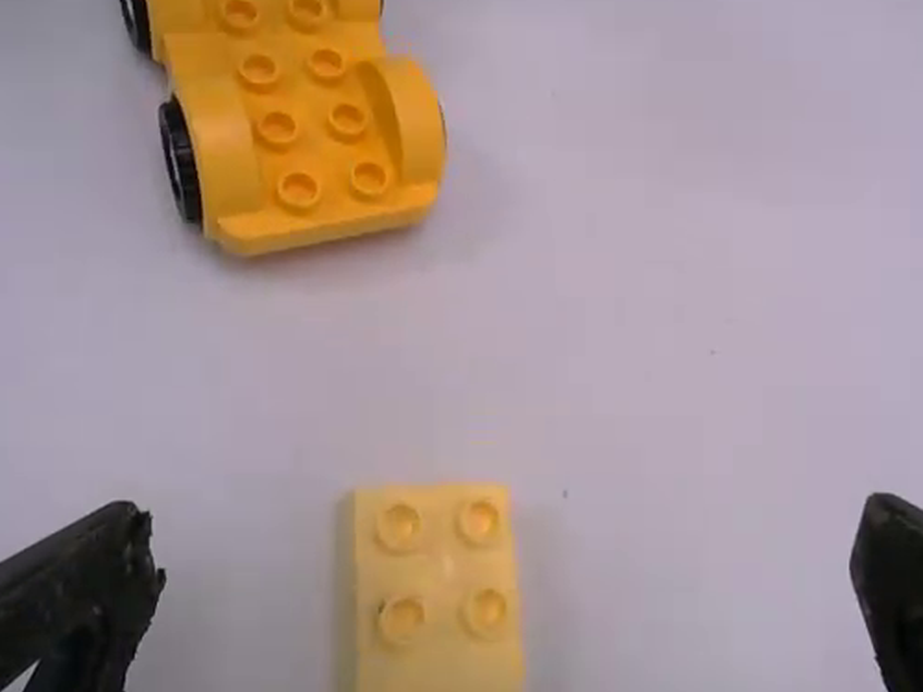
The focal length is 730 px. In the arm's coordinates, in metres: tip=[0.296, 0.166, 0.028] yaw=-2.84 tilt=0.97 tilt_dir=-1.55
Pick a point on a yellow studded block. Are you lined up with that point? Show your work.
Yellow studded block: at (432, 644)
Where the gripper would land if it went straight down: (411, 570)
Error right in the image ≈ 0.005 m
Error up in the image ≈ -0.012 m
Image right, in the arm's axes = (cos(yaw), sin(yaw)) = (cos(-2.84), sin(-2.84)) = (-0.955, -0.297)
Image up, in the arm's axes = (-sin(yaw), cos(yaw)) = (0.297, -0.955)
Move = error right × image right + error up × image up = 0.005 × (-0.955, -0.297) + (-0.012) × (0.297, -0.955) = (-0.008, 0.010) m
Goal = tip + move = (0.296, 0.166) + (-0.008, 0.010) = (0.288, 0.176) m
Distance to move = √((-0.008)² + 0.010²) = 0.013 m
Lined up (within 0.02 m)? 0.013 < 0.02, so yes
